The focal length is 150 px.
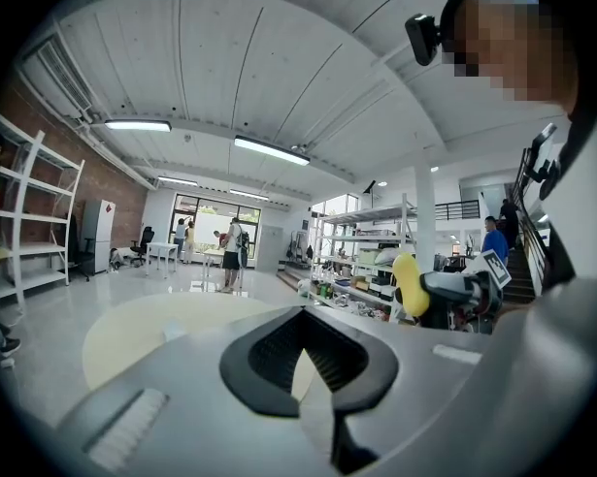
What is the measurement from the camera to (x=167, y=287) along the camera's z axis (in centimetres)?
238.4

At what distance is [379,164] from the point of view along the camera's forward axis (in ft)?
8.415

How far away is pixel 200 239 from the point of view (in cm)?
513.0

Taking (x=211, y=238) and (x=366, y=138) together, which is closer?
(x=366, y=138)

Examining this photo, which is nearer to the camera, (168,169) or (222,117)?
(222,117)

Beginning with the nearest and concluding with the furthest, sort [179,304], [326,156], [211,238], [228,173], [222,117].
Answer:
1. [179,304]
2. [222,117]
3. [326,156]
4. [228,173]
5. [211,238]

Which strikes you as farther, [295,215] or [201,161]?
[295,215]

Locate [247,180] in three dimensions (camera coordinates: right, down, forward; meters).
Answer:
(-1.529, -1.724, 4.053)

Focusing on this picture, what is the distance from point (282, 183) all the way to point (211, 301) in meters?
3.980

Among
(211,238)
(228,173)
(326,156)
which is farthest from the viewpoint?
(211,238)

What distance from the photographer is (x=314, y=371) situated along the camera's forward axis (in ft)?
1.357

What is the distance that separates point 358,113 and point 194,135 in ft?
9.261

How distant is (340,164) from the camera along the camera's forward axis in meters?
2.844

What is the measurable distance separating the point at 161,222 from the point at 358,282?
21.808 feet

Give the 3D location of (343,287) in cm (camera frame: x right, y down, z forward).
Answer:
(79.0, 86.9, 246.3)

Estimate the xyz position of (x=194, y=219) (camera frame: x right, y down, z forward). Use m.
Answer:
(-4.047, -0.736, 4.975)

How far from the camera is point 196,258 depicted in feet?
16.608

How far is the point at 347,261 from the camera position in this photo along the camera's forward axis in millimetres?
2489

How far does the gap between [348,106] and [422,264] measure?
7.786 feet

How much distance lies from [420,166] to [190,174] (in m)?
5.240

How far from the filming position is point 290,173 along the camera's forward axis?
3.504 meters

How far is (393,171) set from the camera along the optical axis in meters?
2.297

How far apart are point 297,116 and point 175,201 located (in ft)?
18.278
